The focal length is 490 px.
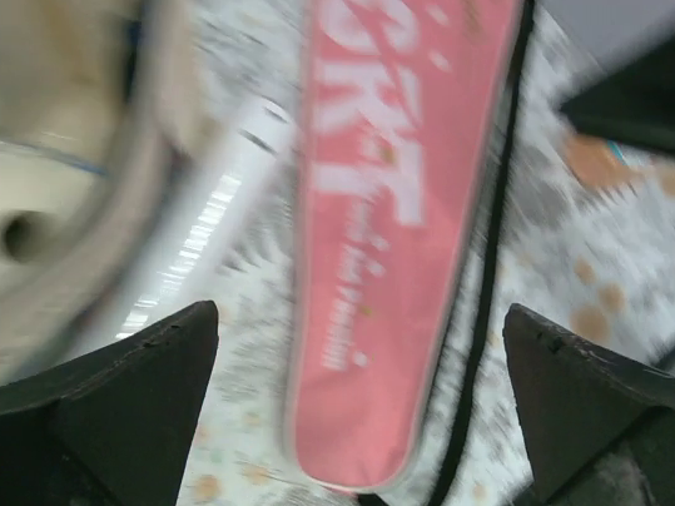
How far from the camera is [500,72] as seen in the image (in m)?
0.523

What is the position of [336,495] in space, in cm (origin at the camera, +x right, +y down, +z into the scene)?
(-0.1, 19.2, 38.6)

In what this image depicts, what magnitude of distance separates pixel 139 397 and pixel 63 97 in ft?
1.246

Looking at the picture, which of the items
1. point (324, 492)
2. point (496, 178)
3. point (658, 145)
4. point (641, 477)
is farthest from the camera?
point (496, 178)

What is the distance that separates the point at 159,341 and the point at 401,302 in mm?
314

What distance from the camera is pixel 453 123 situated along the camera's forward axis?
18.95 inches

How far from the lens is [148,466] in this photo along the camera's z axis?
0.105 meters

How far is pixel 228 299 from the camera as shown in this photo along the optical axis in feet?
1.374

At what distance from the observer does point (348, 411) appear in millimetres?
378

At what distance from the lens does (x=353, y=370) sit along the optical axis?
38.8cm

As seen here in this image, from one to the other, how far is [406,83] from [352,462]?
0.354m

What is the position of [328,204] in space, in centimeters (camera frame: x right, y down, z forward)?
(-0.7, -4.3, 43.9)

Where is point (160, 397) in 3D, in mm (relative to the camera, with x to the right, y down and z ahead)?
(-39, 32, 111)

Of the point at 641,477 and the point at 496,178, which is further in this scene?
the point at 496,178

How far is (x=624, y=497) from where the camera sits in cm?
7.6

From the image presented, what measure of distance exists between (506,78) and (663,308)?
0.973 ft

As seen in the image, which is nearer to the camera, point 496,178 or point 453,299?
point 453,299

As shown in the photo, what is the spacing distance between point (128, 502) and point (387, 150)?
39.7cm

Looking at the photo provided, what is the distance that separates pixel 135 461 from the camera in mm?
100

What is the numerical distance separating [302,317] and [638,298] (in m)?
0.347

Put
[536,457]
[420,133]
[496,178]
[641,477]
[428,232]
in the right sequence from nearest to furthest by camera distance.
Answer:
[641,477]
[536,457]
[428,232]
[420,133]
[496,178]

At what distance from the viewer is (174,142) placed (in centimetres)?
36.4

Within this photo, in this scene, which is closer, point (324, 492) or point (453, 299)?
point (324, 492)
